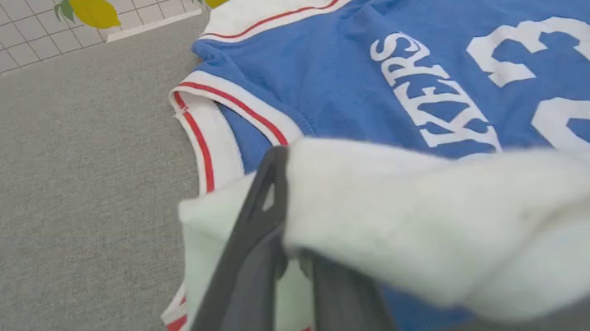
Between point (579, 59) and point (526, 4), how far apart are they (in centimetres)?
7.2

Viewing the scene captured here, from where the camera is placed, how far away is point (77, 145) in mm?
291

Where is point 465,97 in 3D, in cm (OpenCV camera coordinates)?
(9.9, -4.0, 23.8)

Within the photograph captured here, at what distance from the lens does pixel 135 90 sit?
0.322 meters

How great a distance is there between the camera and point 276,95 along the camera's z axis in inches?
11.01

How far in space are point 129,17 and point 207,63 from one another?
70.4 cm

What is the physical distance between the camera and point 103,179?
0.261m

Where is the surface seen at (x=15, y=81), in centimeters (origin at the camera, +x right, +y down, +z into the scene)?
(-28.5, -8.5, 38.9)

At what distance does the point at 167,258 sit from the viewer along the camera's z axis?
21.9 cm

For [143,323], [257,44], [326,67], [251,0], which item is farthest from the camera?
[251,0]

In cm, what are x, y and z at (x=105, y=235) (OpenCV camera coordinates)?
(-11.1, 4.1, 23.4)

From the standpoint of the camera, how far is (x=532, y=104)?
0.235 meters

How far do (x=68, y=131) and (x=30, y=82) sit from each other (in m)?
0.125

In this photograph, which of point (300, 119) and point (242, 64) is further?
point (242, 64)

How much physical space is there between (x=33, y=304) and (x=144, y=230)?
6.9cm

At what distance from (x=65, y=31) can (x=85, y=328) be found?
85.5 centimetres

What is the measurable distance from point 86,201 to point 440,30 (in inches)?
10.66

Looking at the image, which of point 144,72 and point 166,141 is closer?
point 166,141

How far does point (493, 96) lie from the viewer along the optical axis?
244 millimetres

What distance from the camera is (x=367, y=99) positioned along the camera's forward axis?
0.259 meters

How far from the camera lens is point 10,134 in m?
0.322

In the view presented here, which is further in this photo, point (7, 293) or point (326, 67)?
point (326, 67)

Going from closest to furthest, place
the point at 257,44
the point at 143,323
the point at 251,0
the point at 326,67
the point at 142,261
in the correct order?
the point at 143,323 < the point at 142,261 < the point at 326,67 < the point at 257,44 < the point at 251,0
